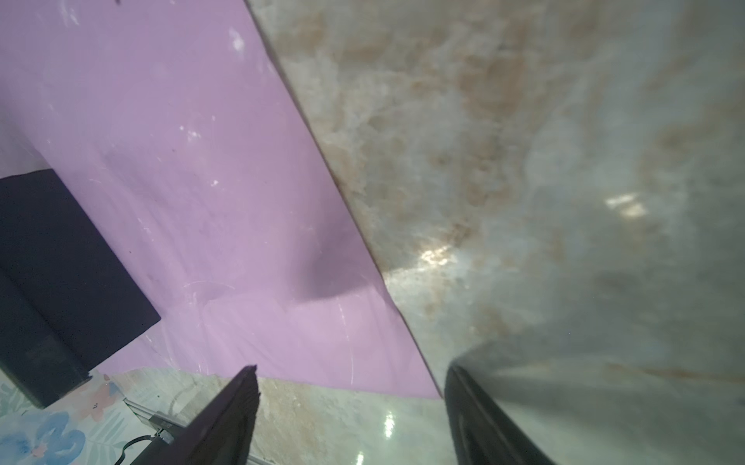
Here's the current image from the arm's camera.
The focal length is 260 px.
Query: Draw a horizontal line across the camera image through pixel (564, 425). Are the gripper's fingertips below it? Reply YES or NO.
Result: NO.
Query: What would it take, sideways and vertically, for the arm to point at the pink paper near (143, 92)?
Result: To line the gripper up with the pink paper, it should move 80mm left and 87mm up.
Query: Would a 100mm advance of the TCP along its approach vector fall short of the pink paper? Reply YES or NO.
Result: NO.
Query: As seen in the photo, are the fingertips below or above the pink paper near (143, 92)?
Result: In the photo, the fingertips are below the pink paper near (143, 92).
